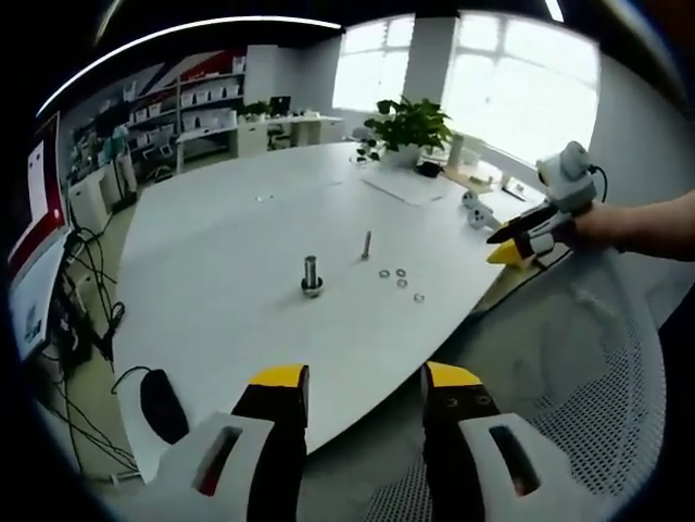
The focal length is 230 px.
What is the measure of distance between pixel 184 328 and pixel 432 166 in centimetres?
107.6

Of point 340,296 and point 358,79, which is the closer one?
point 340,296

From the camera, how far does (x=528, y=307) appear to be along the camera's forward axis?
268 mm

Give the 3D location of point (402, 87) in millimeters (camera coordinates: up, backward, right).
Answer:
(2452, -2465, 560)

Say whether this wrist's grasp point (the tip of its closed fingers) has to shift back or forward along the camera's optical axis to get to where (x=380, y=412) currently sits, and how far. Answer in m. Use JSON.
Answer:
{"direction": "forward", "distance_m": 0.116}

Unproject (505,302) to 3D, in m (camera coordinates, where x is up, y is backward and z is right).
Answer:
(-0.063, -0.324, 0.237)

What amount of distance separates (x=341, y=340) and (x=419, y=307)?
0.146 meters

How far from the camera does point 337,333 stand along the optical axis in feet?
1.050

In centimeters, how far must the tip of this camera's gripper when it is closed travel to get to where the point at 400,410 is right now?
18.4

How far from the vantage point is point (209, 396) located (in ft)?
0.689

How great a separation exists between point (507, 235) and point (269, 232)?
47.1 cm

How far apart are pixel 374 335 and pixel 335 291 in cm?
10.2

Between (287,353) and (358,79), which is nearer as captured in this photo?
(287,353)

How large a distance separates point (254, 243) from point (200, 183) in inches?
21.58

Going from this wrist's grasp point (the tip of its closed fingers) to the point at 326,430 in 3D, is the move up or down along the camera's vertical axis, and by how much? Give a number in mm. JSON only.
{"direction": "down", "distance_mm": 139}

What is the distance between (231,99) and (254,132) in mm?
2615

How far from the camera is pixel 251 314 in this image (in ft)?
1.052

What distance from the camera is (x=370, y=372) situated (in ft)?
0.918

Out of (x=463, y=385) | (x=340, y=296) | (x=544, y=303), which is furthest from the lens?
(x=340, y=296)

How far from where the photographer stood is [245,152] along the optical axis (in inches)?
96.61

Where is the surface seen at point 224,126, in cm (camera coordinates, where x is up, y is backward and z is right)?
(187.5, -230.0, -187.4)

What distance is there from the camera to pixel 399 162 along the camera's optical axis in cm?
99.8

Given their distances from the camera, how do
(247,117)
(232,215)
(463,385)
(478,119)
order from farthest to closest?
(247,117), (478,119), (232,215), (463,385)

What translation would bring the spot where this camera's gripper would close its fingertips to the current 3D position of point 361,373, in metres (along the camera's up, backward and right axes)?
(-0.091, -0.152, 0.001)

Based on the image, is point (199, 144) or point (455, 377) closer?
point (455, 377)

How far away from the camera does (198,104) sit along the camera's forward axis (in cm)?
300.9

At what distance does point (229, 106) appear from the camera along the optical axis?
11.513 feet
